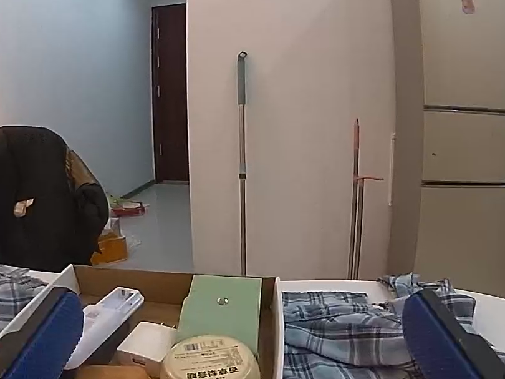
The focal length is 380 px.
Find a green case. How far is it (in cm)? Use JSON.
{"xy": [204, 316], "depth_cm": 32.3}
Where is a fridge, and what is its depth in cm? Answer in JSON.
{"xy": [471, 52], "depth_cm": 104.0}
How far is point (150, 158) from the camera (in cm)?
452.3
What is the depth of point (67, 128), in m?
2.78
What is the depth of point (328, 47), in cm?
158.3
